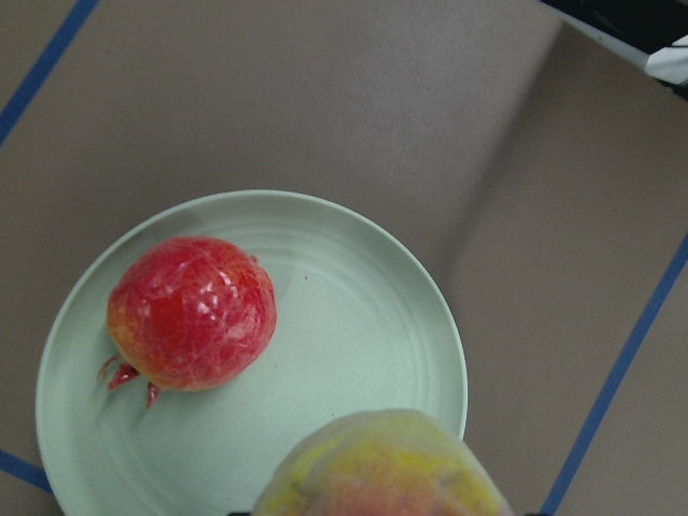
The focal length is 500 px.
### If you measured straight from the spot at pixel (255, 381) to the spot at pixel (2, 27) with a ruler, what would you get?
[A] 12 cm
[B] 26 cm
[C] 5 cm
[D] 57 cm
[B]

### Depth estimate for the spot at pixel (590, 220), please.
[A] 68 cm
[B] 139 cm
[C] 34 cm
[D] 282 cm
[C]

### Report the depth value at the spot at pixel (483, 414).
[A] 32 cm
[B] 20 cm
[A]

